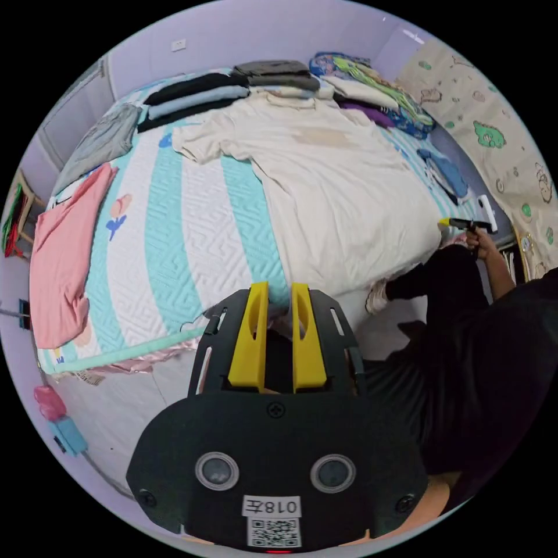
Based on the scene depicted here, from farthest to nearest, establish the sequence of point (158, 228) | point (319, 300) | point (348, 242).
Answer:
1. point (348, 242)
2. point (158, 228)
3. point (319, 300)

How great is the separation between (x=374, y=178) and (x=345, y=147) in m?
0.131

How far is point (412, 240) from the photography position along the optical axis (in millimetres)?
353

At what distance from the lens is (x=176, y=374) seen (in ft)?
2.284

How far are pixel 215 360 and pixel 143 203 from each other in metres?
0.319

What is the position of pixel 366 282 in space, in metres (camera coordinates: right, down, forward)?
(0.193, -0.005, 0.338)

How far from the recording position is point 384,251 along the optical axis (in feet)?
1.060

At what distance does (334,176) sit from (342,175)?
0.027 meters

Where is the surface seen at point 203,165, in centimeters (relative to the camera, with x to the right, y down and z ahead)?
(-15.8, -24.2, 25.9)

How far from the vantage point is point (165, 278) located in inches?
8.12

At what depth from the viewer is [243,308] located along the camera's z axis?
0.098 metres

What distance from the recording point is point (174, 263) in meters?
0.211

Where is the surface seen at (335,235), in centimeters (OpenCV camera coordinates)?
(9.8, -8.6, 27.3)

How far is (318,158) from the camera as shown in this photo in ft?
1.017

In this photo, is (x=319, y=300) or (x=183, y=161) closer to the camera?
(x=319, y=300)

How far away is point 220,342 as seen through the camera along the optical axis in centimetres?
7.7

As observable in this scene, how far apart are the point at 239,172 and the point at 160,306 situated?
27.3 cm

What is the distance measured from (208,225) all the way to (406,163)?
77.0 cm

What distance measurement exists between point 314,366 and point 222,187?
0.991 ft

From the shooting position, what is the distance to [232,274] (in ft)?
0.765

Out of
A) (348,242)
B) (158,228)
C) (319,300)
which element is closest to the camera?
(319,300)

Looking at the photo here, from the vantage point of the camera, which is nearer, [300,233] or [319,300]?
[319,300]
